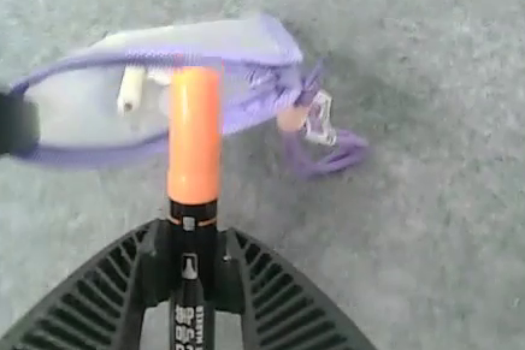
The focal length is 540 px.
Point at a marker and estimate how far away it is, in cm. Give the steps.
Pixel: (193, 134)
Endpoints: (171, 253), (215, 255)
Apparent span = sqrt((215 - 171)^2 + (255 - 253)^2) = 44 px
Physical span ≈ 1.0 cm
Depth = focal length * physical span / apparent span = 540 * 1.0 / 44 = 12.3 cm
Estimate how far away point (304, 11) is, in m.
0.40
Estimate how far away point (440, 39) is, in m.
0.37
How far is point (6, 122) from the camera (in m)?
0.20
